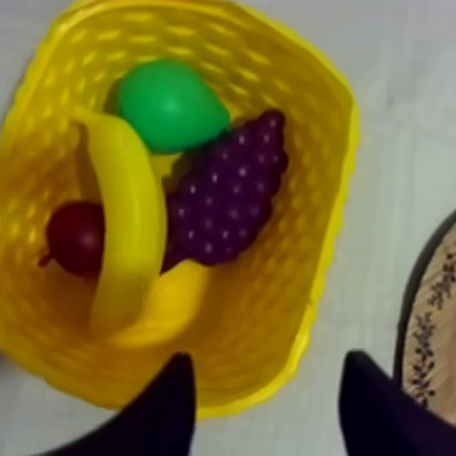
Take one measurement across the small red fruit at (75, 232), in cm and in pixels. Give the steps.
Physical size ≈ 4.6 cm
Endpoints: (69, 272), (81, 201)
Size in the image = sqrt((81 - 69)^2 + (272 - 201)^2) = 72 px
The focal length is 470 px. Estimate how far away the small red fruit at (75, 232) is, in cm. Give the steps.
Depth = focal length * physical size / size in the image = 470 * 4.6 / 72 = 30.0 cm
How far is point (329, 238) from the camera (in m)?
0.251
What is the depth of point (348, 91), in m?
0.260
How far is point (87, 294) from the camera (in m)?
0.299
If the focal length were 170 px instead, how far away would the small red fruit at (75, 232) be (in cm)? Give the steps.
Depth = focal length * physical size / size in the image = 170 * 4.6 / 72 = 10.9 cm
